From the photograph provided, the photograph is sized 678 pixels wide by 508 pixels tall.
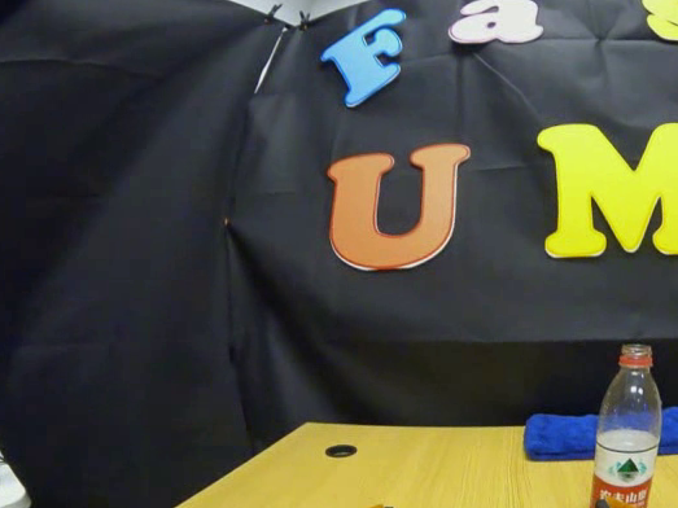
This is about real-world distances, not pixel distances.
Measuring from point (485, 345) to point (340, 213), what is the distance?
0.414 metres

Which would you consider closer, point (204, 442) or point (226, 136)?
point (204, 442)

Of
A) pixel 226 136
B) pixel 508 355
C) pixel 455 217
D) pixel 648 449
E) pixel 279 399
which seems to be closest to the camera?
pixel 648 449

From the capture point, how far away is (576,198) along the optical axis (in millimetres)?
636

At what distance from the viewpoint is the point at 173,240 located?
827 mm

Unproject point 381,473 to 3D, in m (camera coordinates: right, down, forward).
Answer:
(0.037, 0.325, 0.479)

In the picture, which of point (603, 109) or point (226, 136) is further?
point (226, 136)

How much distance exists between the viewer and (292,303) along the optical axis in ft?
2.776

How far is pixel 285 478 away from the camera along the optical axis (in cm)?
49.0

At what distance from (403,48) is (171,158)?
0.595 metres

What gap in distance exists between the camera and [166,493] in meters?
0.658

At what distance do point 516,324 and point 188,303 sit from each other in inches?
25.26

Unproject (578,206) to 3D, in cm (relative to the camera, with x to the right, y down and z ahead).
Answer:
(40.2, -11.0, 63.1)

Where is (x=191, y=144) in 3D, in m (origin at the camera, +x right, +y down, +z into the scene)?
(-0.362, -0.293, 0.895)

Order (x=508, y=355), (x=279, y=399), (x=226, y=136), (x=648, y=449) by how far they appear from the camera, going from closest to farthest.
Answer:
(x=648, y=449) → (x=508, y=355) → (x=279, y=399) → (x=226, y=136)

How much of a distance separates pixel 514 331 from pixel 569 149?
1.305 ft

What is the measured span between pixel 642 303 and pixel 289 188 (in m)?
0.748

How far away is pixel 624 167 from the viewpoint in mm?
606

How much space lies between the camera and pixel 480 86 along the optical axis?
79.5 cm

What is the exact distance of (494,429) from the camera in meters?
0.610

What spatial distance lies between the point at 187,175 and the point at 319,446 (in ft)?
2.229

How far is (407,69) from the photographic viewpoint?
0.894m
